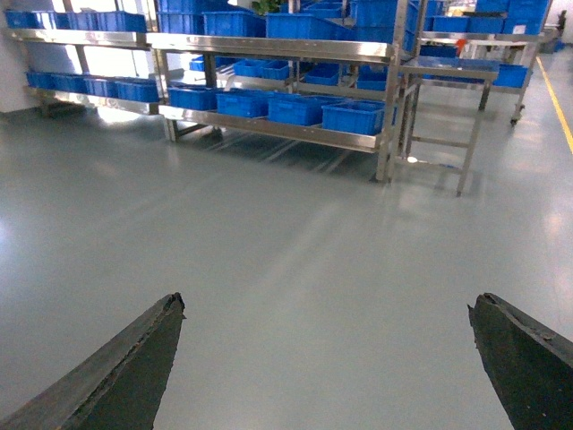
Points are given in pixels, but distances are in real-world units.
dist pixel [208, 43] to pixel [140, 341]?
Roughly 280 centimetres.

Estimate the camera's range to pixel [63, 385].
7 centimetres, roughly.

What's the z-distance of pixel [552, 348] from the camera?
That's 8 centimetres.

At what distance from the camera does pixel [148, 30] appear?
Roughly 280 centimetres.

